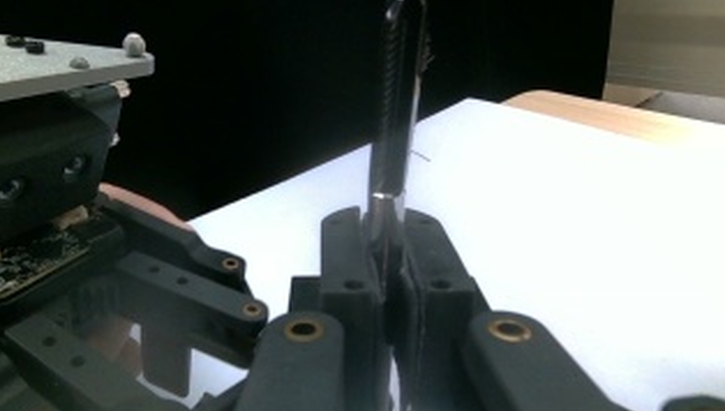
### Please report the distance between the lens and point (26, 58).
135 mm.

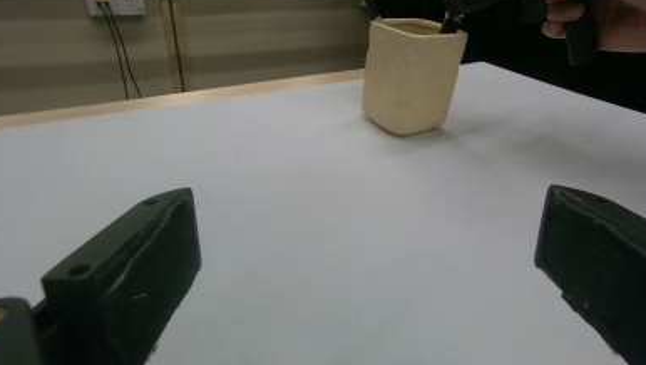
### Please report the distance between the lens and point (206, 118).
410 mm.

